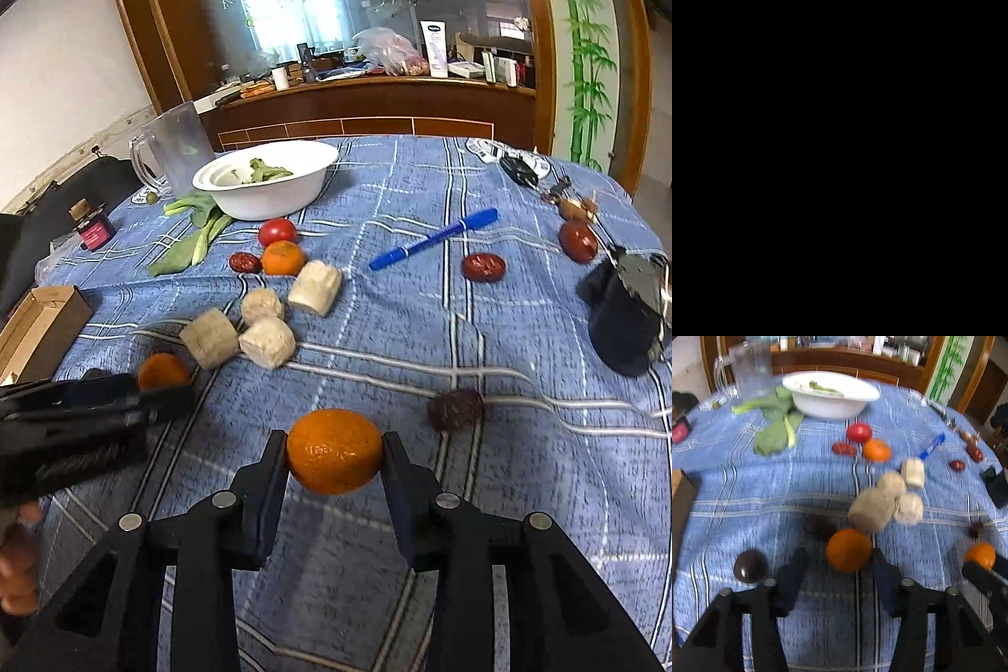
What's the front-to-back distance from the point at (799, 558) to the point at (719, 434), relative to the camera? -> ~10.0 cm
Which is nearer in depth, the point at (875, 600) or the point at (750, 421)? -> The point at (875, 600)
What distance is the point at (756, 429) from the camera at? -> ~19.8 cm
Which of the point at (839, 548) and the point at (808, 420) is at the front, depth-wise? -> The point at (839, 548)
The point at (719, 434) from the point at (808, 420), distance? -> ~16.4 cm
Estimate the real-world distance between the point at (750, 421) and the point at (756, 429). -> ~3.9 cm
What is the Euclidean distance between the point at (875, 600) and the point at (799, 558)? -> ~7.1 cm
